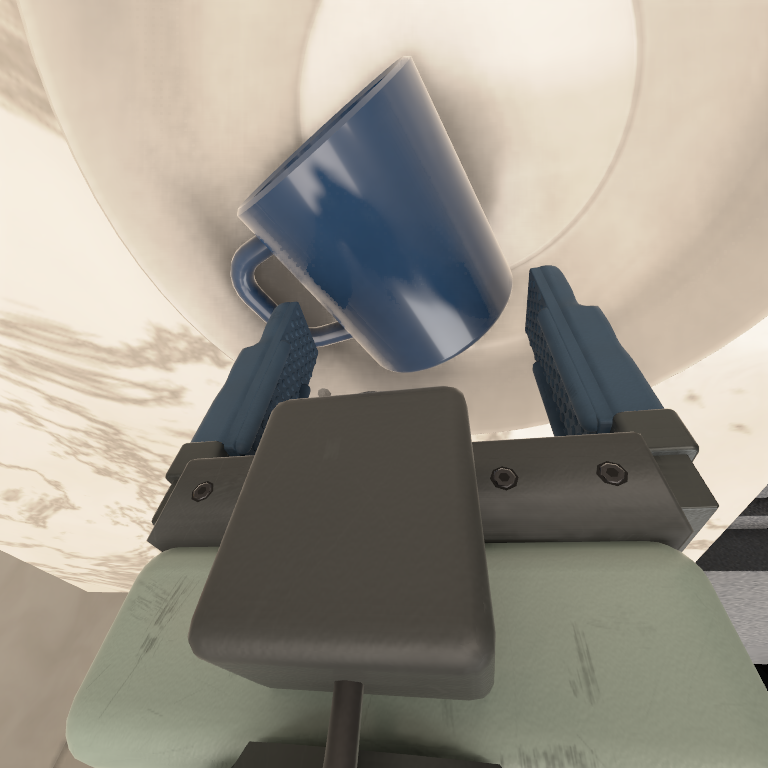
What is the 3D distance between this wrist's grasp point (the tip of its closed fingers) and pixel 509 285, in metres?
0.046

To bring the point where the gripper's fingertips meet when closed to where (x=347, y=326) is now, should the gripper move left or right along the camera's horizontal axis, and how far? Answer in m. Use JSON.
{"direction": "left", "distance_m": 0.028}

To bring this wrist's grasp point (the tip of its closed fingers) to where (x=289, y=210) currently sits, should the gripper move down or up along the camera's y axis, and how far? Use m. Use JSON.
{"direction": "up", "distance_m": 0.027}

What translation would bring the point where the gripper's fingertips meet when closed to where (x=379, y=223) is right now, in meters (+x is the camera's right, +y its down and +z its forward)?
(-0.013, -0.024, -0.032)

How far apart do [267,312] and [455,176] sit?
0.108 metres

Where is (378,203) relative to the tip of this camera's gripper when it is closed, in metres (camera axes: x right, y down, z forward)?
(-0.014, -0.029, -0.035)

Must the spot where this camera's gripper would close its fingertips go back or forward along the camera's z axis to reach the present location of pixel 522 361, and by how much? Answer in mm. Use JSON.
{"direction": "forward", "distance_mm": 68}

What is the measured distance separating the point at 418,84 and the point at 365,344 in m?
0.096

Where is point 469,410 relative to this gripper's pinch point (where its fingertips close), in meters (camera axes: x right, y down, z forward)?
(0.039, 0.045, 0.067)

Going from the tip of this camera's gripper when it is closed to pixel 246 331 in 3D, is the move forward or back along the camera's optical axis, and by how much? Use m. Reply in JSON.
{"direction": "forward", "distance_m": 0.040}

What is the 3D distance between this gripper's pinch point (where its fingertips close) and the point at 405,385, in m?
0.080

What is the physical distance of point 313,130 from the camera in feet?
0.573

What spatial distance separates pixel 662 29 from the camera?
141mm

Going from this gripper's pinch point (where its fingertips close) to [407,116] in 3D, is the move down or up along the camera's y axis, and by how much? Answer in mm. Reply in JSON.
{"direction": "up", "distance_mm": 54}

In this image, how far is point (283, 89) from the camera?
0.531 ft

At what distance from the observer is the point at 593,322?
10.7cm

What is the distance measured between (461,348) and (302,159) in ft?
0.298

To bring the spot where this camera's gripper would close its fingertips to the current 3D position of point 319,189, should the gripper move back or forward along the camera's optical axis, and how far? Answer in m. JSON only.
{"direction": "back", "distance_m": 0.040}

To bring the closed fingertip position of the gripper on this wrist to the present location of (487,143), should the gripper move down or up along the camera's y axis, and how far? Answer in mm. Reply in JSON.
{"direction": "up", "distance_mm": 83}

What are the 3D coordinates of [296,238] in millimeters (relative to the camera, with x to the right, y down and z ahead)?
(-30, -50, 129)
